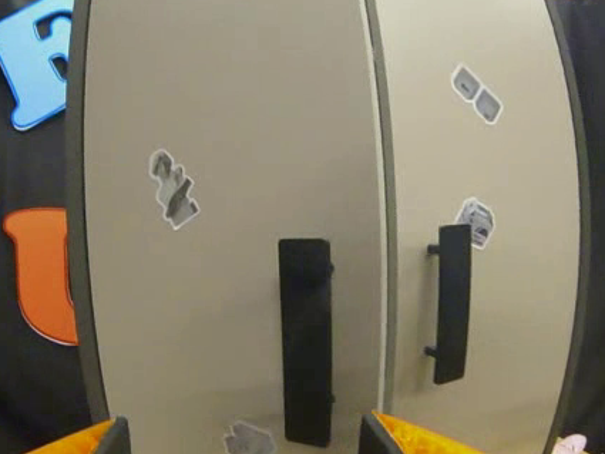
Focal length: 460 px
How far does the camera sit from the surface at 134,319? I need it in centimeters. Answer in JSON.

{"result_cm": 34.0}

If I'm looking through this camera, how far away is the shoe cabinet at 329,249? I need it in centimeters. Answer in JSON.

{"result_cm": 27.9}

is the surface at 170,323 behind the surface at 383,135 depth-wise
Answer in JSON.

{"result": true}

